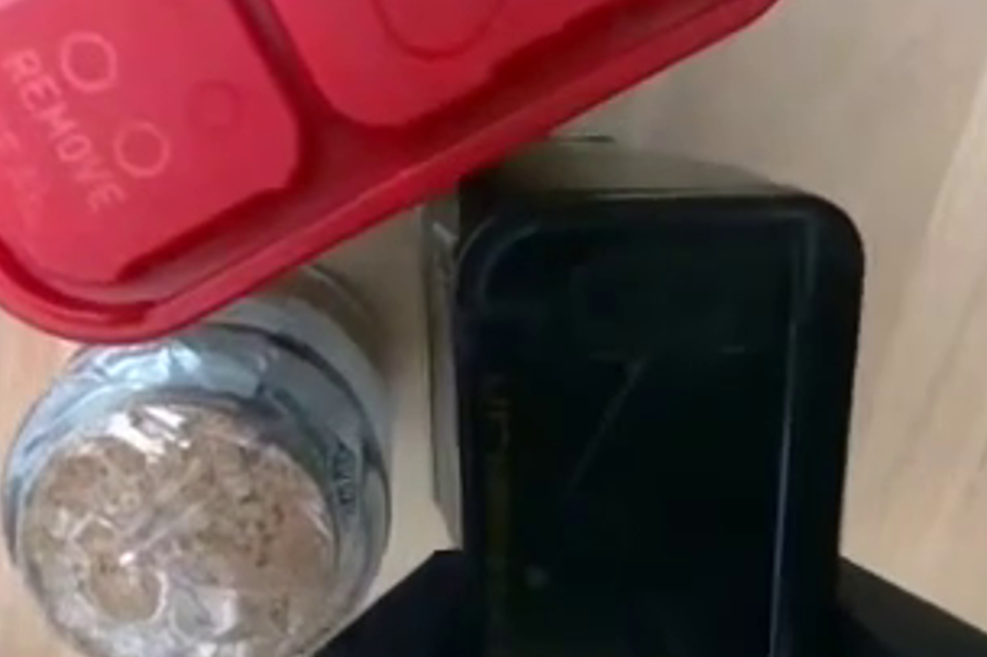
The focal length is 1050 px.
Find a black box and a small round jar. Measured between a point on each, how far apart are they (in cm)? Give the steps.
Black box: pixel (658, 525), depth ≈ 8.4 cm
Small round jar: pixel (195, 512), depth ≈ 9.4 cm
Gap in the image plane ≈ 4.0 cm
Depth gap = 9.4 − 8.4 = 1.0 cm
Total distance = √(gap in the image plane² + depth gap²) = √(4.0² + 1.0²) = 4.1 cm
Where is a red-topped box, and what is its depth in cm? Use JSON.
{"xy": [254, 21], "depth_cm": 6.6}
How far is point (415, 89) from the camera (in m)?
0.067
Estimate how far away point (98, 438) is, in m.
0.091
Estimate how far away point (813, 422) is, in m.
0.083
